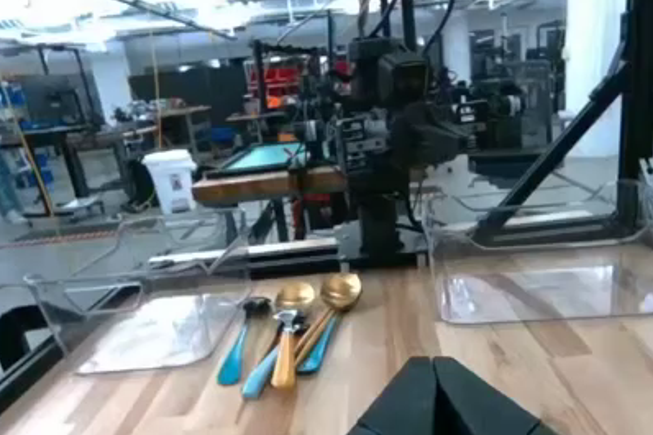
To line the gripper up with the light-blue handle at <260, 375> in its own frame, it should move 12.8 cm left and 18.6 cm down.
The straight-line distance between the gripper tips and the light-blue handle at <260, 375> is 40.6 cm.
